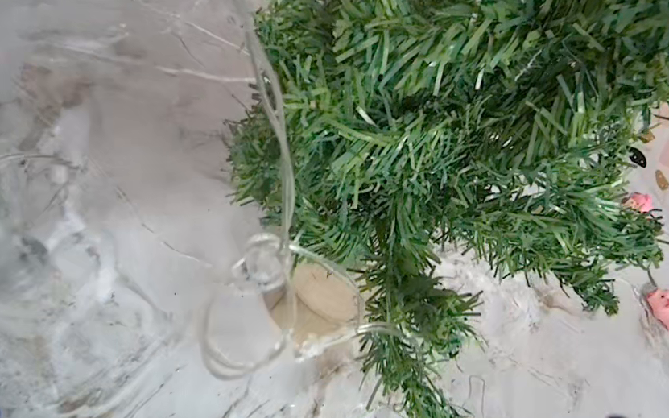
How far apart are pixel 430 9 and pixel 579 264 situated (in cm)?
16.2

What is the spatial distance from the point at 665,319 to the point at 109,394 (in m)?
0.52

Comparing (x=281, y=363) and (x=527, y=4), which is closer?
(x=527, y=4)

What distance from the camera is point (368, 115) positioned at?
0.693 ft

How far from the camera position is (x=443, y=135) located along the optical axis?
0.22 meters

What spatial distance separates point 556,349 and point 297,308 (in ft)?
0.84

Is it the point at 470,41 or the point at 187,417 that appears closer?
the point at 470,41

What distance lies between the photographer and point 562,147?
209mm

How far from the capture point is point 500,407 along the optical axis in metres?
0.44

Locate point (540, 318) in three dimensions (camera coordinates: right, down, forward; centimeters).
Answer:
(19.2, 9.3, 49.7)

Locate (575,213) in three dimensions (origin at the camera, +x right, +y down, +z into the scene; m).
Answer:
(0.114, 0.002, 0.246)

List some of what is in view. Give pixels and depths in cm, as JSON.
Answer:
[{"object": "tree", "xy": [462, 75], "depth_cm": 21.2}]

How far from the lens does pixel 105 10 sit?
469 millimetres

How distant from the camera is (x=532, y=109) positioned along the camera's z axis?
0.684ft

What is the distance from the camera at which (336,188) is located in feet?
0.72

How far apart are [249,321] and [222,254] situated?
0.05m

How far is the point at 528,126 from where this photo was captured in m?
0.22
